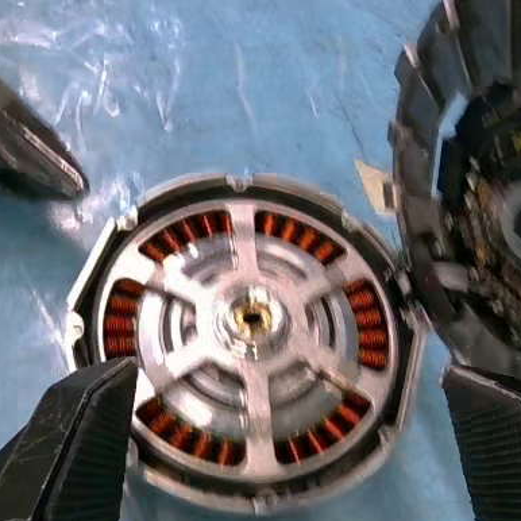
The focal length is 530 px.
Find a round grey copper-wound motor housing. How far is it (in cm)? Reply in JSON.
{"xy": [265, 313], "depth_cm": 13.6}
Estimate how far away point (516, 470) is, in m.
0.078
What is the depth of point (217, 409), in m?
0.128
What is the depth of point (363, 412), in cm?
13.1
